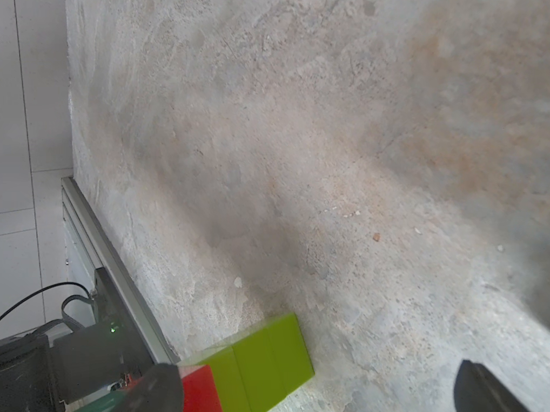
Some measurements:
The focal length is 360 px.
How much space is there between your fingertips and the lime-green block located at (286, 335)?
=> 9.8 cm
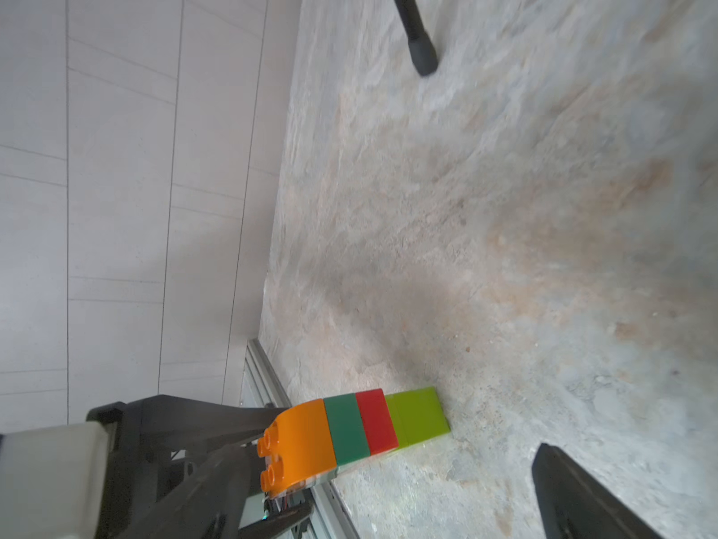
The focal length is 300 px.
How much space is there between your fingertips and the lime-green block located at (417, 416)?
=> 11.6 cm
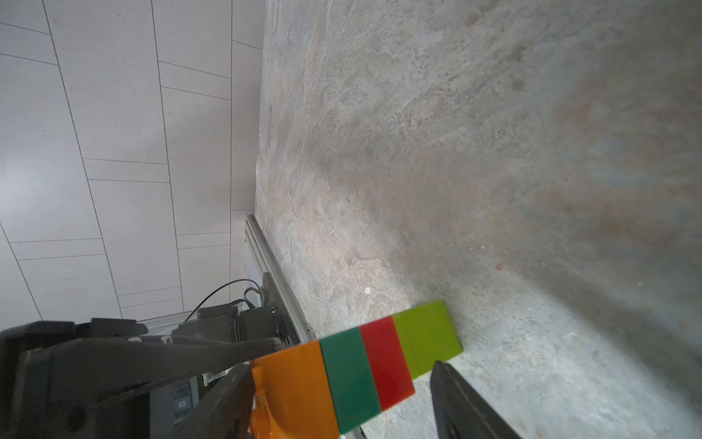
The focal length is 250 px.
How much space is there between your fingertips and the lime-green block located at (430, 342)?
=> 6.6 cm
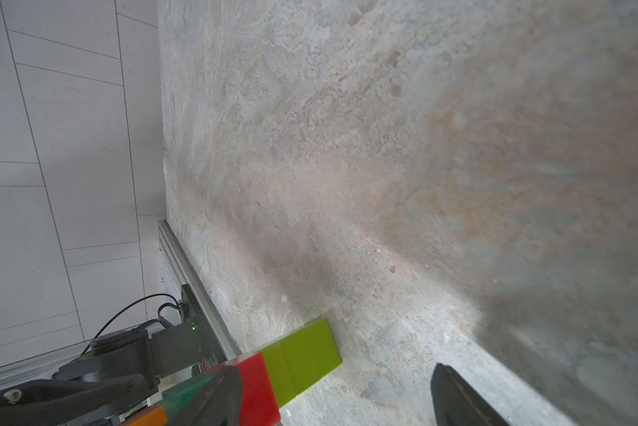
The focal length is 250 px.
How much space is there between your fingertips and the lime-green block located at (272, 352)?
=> 6.5 cm
